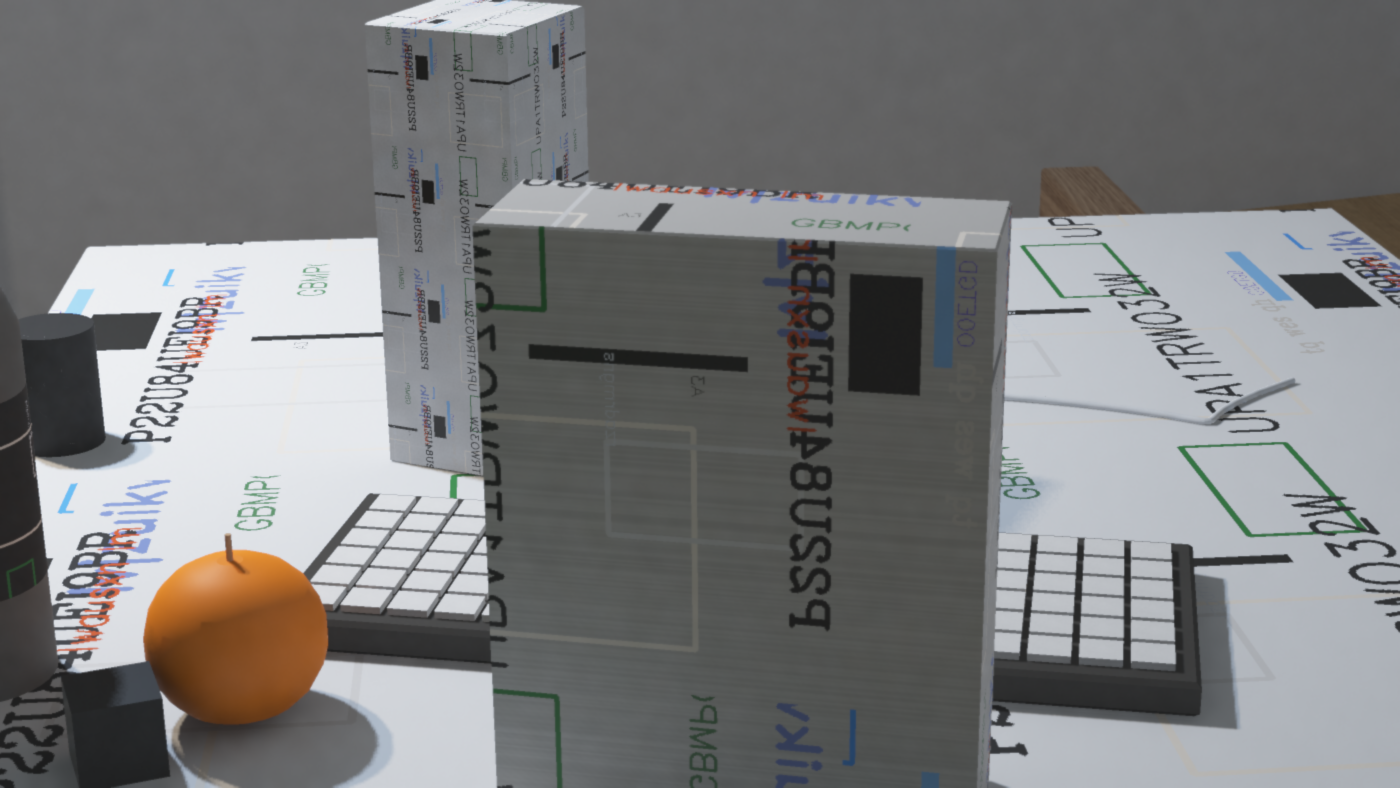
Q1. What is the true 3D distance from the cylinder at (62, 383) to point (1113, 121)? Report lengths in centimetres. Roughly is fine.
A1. Best guess: 385 cm.

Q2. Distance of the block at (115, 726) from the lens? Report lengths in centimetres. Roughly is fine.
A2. The depth is 78 cm.

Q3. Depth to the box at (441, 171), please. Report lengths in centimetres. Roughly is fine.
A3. It's roughly 101 cm from the lens.

